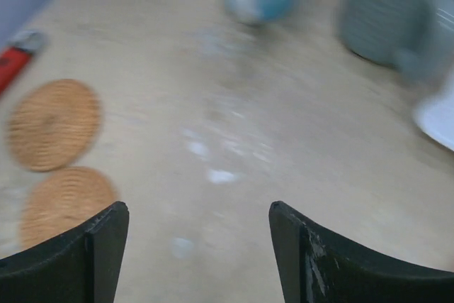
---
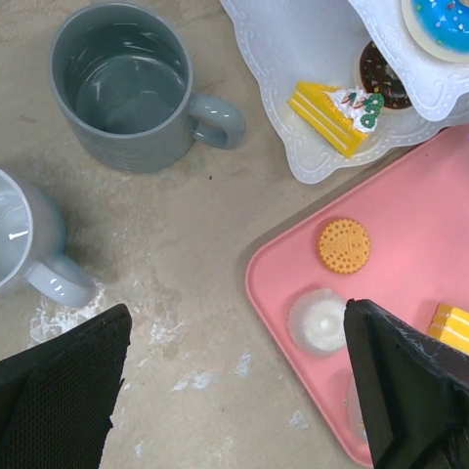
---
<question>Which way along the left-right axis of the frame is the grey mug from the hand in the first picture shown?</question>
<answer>right</answer>
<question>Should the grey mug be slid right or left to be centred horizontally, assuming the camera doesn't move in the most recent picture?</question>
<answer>right</answer>
